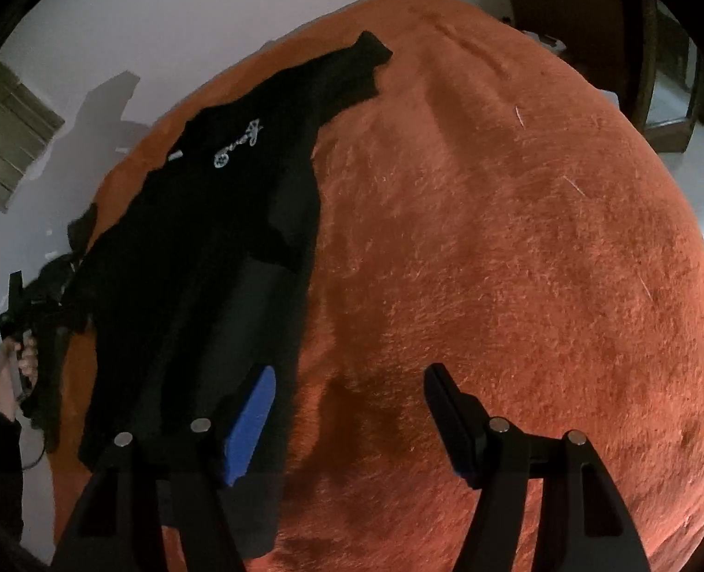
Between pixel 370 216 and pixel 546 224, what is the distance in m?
0.117

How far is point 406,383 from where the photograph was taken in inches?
5.61

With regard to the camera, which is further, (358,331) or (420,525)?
(358,331)

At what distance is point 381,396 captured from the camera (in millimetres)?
146

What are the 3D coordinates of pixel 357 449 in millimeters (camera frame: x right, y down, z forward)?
(3, 90, 139)

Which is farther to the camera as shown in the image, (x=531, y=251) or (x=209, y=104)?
(x=209, y=104)

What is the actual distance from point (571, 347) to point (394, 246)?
12.1 cm

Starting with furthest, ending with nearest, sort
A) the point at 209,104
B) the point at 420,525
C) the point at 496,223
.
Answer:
the point at 209,104
the point at 496,223
the point at 420,525

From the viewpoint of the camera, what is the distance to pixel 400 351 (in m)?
0.151

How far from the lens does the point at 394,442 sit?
0.436 ft

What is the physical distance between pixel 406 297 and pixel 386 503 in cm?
11.8

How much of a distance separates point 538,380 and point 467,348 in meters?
0.043

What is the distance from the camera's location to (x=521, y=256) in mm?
139

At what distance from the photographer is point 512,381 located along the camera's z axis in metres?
0.119

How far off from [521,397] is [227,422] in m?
0.127

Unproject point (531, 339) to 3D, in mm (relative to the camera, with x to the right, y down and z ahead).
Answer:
(91, 27, 122)

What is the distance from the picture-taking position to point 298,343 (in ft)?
0.590

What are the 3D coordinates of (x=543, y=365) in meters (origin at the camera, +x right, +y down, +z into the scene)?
(0.095, 0.038, 0.114)

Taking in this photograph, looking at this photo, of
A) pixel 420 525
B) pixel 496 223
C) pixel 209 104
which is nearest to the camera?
pixel 420 525

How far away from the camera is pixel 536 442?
0.208 feet

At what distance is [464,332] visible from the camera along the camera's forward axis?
0.140m

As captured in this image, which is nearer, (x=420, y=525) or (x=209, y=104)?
(x=420, y=525)

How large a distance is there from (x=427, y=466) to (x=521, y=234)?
137mm
